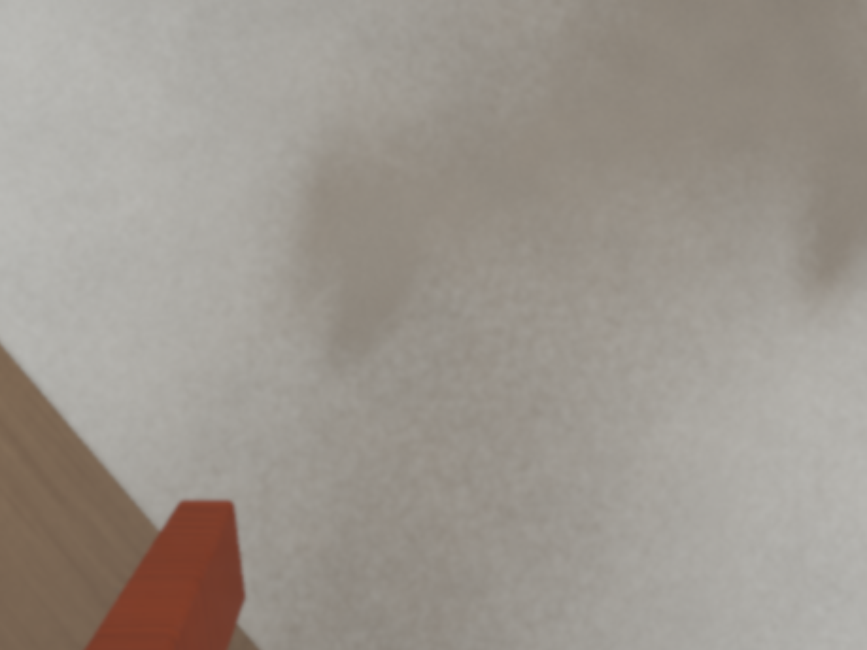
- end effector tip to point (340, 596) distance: 5.4 cm
